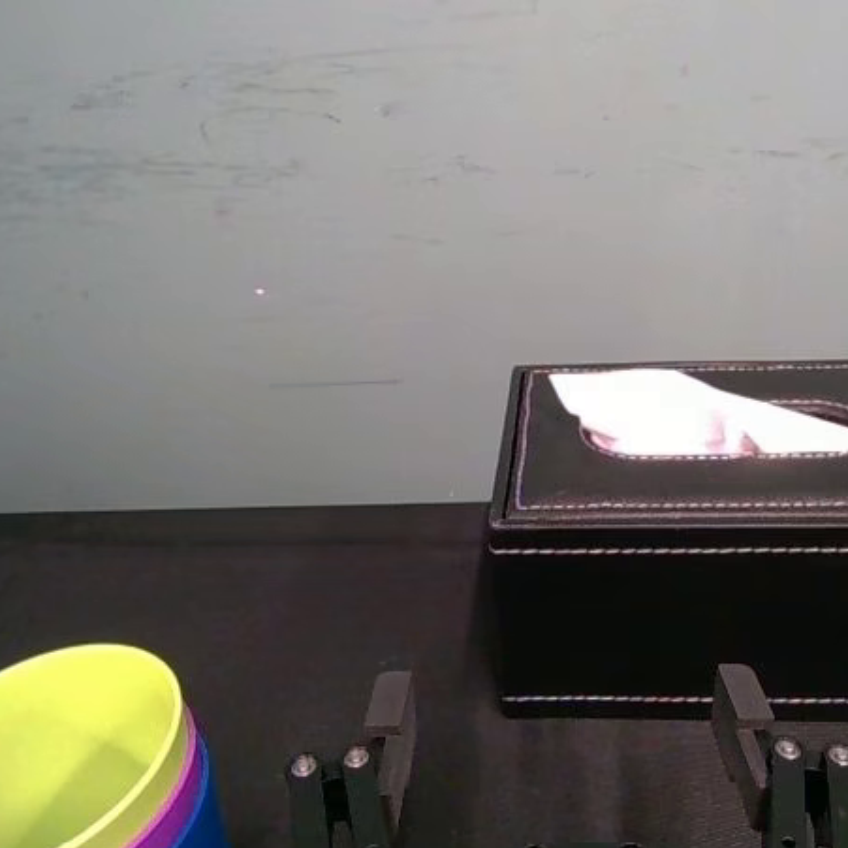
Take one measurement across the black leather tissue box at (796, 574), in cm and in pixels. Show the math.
Actual size ≈ 15.0 cm
Endpoints: (796, 363), (796, 717)
Apparent size = 717 − 363 = 354 px
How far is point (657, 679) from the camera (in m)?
0.28
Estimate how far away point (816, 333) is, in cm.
62.0
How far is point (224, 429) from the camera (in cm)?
70.2
